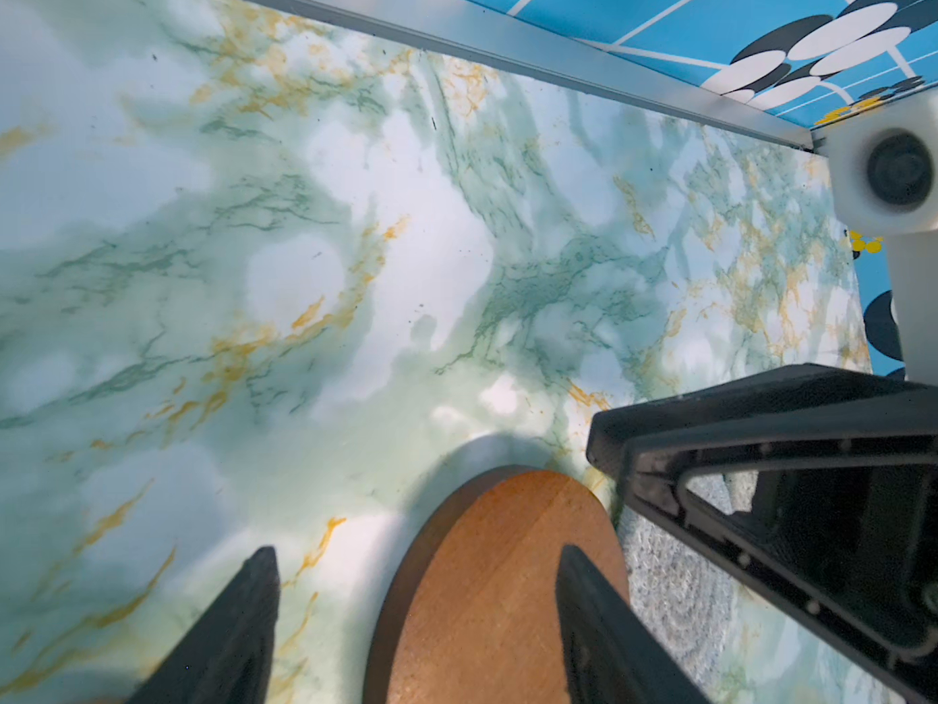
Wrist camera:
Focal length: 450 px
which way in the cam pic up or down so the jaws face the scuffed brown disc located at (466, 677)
down
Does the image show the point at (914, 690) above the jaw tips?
no
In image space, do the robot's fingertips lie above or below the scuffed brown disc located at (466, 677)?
above
